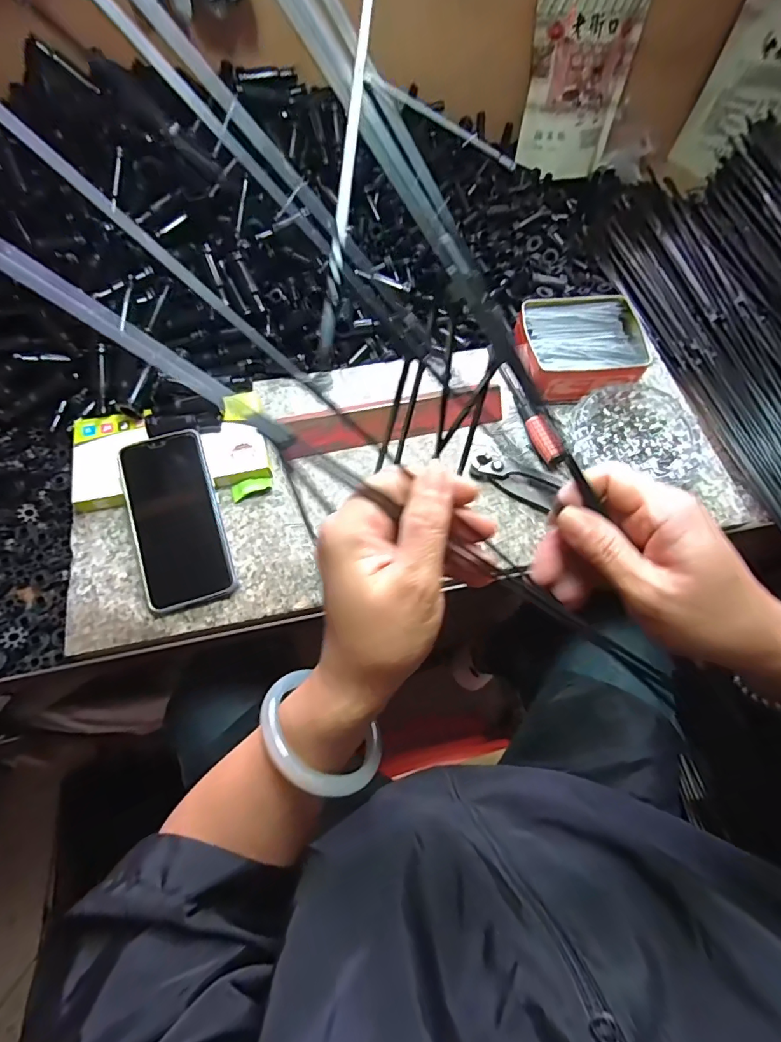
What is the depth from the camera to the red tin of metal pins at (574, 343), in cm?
51.3
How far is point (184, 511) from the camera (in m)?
0.43
